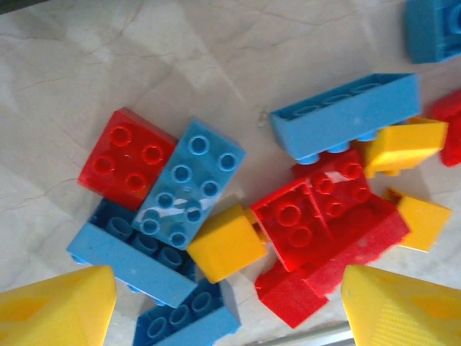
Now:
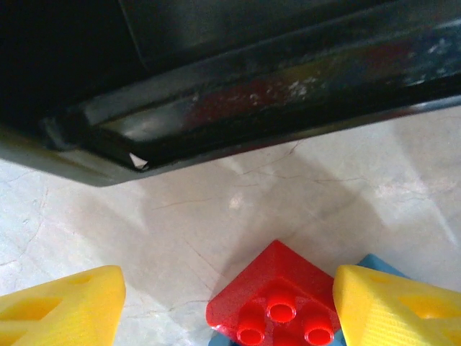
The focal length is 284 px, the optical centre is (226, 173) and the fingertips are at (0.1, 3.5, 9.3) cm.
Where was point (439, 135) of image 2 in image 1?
[212, 19]
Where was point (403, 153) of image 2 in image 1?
[194, 33]
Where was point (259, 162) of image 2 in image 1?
[99, 43]
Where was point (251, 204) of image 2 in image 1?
[98, 80]
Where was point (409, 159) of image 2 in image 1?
[199, 38]
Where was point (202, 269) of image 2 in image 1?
[68, 146]
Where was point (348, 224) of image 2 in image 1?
[172, 91]
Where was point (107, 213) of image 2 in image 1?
out of view
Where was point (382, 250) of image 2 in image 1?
[200, 111]
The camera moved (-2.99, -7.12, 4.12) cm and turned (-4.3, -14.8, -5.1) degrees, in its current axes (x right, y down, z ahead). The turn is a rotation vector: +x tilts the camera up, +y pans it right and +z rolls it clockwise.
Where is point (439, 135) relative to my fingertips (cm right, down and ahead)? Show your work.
Match in image 1: (212, 19)
Lens distortion: small
Without the rotation = (212, 19) rotated by (4.3, 14.8, 5.1) degrees = (303, -12)
Shift in y = -12 − 135 = -147 px
Pixels from centre = -12 − 173 = -185 px
Depth = (focal length × move down − pixels from centre × move ahead) ÷ shift = (284 × (-7.12) − (-185) × 4.12) ÷ (-147) = (-2022.08 − (-762.2)) ÷ (-147) = -1259.88 ÷ (-147) = 8.6 cm
Right of the camera = (x − centre x) × depth ÷ focal length = (439 − 226) × 8.6 ÷ 284 = 6.5 cm
Down from the camera = (y − centre y) × depth ÷ focal length = (135 − 173) × 8.6 ÷ 284 = -1.2 cm
Offset = (right, down, depth) − fingertips = (6.5, -1.2, 8.6) − (0.1, 3.5, 9.3) = (6.4, -4.7, -0.7) cm
Is that point where the fingertips would close? no
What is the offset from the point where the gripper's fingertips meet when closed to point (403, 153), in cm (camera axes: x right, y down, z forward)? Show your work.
Match in image 1: (194, 33)
Lens distortion: small
Without the rotation = (194, 33) rotated by (4.3, 14.8, 5.1) degrees = (282, 5)
Shift in y = 5 − 153 = -148 px
Pixels from centre = 5 − 173 = -168 px
Depth = (focal length × move down − pixels from centre × move ahead) ÷ shift = (284 × (-7.12) − (-168) × 4.12) ÷ (-148) = (-2022.08 − (-692.16)) ÷ (-148) = -1329.92 ÷ (-148) = 9.0 cm
Right of the camera = (x − centre x) × depth ÷ focal length = (403 − 226) × 9.0 ÷ 284 = 5.6 cm
Down from the camera = (y − centre y) × depth ÷ focal length = (153 − 173) × 9.0 ÷ 284 = -0.6 cm
Offset = (right, down, depth) − fingertips = (5.6, -0.6, 9.0) − (0.1, 3.5, 9.3) = (5.5, -4.1, -0.3) cm
Is that point where the fingertips would close? no
